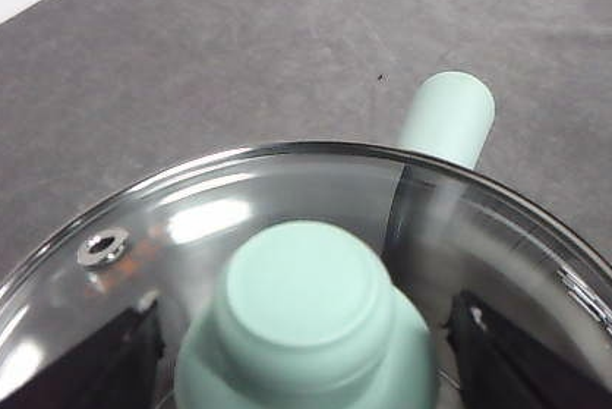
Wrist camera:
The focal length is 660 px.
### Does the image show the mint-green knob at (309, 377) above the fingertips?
no

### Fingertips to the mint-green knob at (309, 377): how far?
1.9 cm

